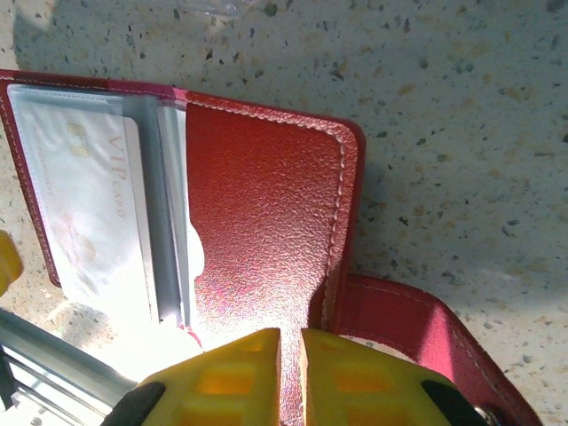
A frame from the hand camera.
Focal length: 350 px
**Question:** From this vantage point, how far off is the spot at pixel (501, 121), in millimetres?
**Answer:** About 79 millimetres.

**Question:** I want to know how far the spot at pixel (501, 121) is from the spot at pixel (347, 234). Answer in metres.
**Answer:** Approximately 0.044 metres.

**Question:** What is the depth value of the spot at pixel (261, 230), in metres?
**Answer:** I'd estimate 0.101 metres.

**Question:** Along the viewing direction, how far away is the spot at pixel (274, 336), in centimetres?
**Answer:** It's roughly 8.3 centimetres from the lens.

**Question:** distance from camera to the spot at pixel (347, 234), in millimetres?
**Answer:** The camera is 86 millimetres from the spot at pixel (347, 234).

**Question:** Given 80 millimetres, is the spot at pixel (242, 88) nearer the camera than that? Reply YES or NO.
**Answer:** NO

